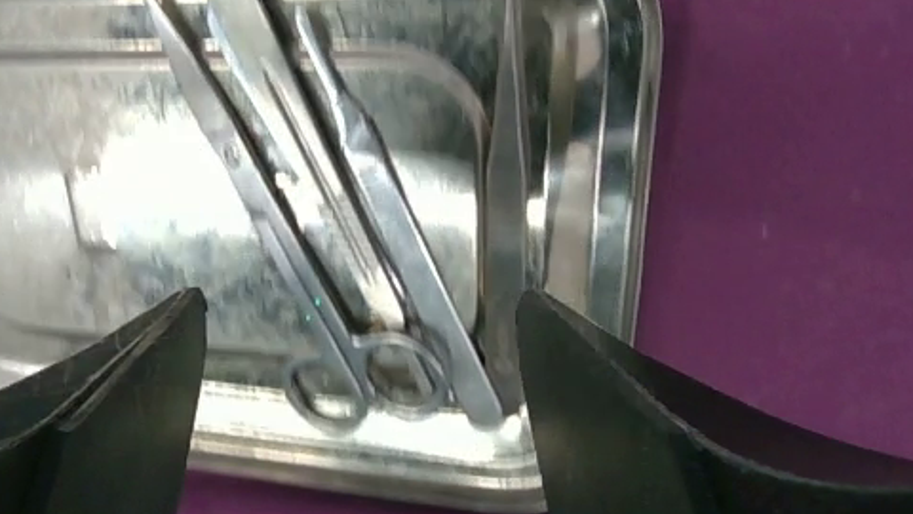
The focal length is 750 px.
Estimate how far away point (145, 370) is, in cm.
10.8
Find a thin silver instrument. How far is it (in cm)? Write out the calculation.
Location: (430, 307)
Edges: (296, 8), (484, 425)
Apparent size = √((484 - 296)² + (425 - 8)²) = 457 px
Physical size ≈ 12.5 cm
Depth = focal length × physical size / apparent size = 750 × 12.5 / 457 = 20.5 cm
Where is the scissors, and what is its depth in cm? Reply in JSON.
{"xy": [349, 355], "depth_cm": 21.5}
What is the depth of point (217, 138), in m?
0.199
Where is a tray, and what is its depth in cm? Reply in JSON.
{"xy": [19, 185], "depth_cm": 22.2}
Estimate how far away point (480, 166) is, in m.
0.185
